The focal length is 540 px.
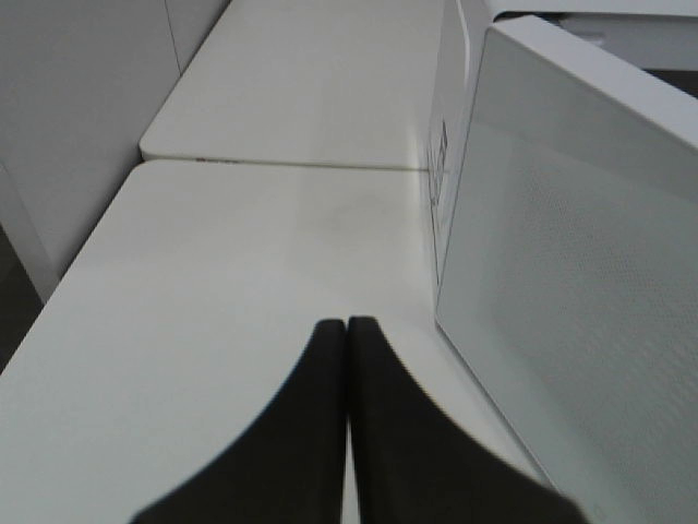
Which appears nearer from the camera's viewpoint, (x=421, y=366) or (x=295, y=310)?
(x=421, y=366)

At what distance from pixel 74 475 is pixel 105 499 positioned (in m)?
0.029

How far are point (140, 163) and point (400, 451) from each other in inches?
25.87

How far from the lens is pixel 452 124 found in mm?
433

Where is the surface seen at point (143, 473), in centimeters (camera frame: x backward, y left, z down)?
(-35.6, 13.3, 15.4)

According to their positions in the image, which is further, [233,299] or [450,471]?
[233,299]

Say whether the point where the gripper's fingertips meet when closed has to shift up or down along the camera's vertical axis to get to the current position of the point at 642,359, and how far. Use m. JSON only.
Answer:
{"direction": "down", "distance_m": 0.025}

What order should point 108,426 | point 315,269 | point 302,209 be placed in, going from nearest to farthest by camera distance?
point 108,426, point 315,269, point 302,209

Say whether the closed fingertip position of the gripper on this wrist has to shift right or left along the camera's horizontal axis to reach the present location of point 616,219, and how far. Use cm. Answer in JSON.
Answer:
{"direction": "right", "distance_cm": 12.2}

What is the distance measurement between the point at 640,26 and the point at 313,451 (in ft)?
1.076

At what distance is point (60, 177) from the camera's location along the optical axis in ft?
1.654

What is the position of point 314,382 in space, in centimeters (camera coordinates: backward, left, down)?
(-9.0, 0.5, 2.4)

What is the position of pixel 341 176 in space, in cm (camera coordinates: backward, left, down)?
(-61.7, 0.6, -7.1)

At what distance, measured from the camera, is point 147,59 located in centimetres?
66.8

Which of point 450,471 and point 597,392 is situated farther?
point 597,392

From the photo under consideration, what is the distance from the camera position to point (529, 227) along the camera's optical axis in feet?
0.998

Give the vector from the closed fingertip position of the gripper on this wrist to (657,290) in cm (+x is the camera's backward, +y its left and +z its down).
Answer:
(-11.4, -13.4, -0.9)

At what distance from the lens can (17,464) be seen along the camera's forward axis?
35.9cm

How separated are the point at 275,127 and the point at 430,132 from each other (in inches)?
8.21

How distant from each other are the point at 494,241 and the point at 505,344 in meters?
0.072

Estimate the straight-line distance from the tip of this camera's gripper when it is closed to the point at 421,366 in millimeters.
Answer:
313

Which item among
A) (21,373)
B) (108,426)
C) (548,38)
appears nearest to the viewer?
(548,38)

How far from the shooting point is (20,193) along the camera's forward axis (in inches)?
17.71

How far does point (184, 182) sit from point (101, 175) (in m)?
0.084

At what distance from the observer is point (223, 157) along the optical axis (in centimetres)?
64.0

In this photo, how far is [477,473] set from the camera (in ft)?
0.210

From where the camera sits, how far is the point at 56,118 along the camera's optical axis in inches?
19.32
